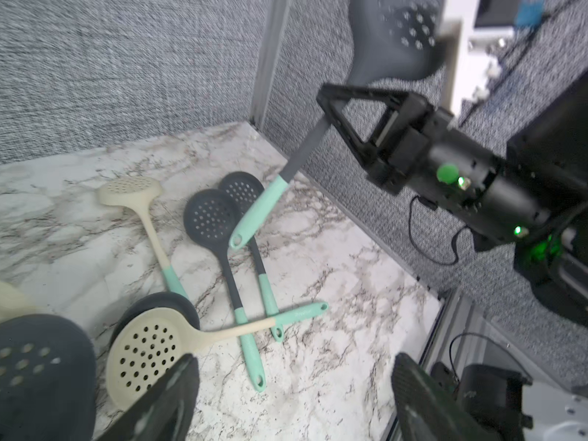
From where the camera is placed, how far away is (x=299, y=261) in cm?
48.5

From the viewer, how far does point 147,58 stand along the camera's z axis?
0.498 m

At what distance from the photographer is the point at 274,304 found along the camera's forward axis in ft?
1.307

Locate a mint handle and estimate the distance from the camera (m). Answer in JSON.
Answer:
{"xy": [175, 282], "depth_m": 0.364}

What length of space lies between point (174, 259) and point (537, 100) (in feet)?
2.065

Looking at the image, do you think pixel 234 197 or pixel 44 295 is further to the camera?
pixel 234 197

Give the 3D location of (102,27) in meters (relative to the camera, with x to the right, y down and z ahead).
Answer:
(-0.330, -0.311, 0.424)

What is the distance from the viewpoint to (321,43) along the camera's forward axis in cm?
58.8

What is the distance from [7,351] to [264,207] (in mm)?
230

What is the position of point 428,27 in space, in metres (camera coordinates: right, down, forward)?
(0.103, -0.139, 0.193)

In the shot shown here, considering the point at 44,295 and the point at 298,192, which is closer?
the point at 44,295

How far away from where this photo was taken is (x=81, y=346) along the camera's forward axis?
0.671 ft

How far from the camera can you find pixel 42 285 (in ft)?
1.052

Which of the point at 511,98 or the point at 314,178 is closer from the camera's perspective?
the point at 511,98

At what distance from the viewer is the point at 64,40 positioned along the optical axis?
15.76 inches

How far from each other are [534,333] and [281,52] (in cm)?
85.2

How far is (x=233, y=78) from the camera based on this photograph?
0.666 m

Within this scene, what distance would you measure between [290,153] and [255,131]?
0.406 ft
